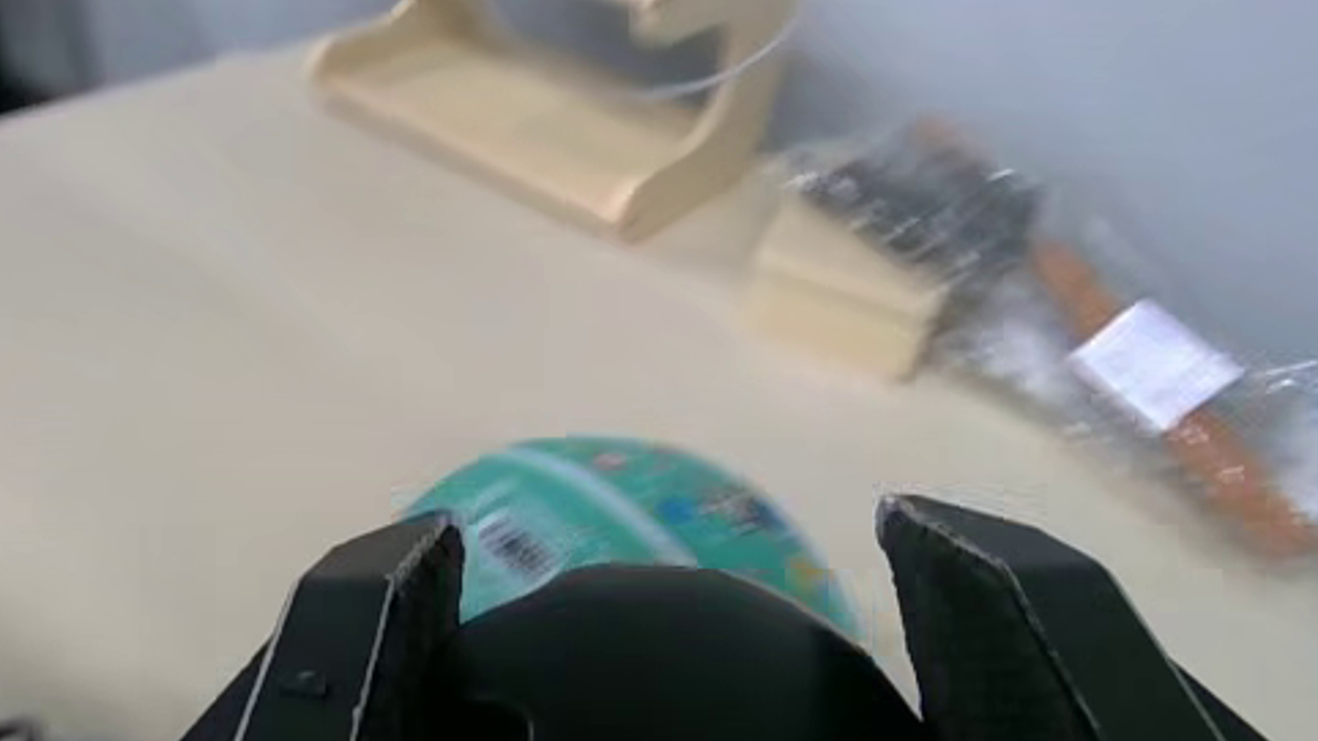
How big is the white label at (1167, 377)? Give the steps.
True size ≈ 6.2 cm
Edges: (1103, 330), (1205, 404)
Size in pixels = √((1205 - 1103)² + (404 - 330)²) = 126 px
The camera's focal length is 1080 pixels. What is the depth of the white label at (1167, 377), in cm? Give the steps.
Distance = focal length × true size / size in pixels = 1080 × 6.2 / 126 = 53.1 cm
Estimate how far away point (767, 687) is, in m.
0.079
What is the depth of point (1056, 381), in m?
0.573
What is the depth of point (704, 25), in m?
0.634
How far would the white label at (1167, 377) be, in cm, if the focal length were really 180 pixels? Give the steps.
Distance = focal length × true size / size in pixels = 180 × 6.2 / 126 = 8.9 cm
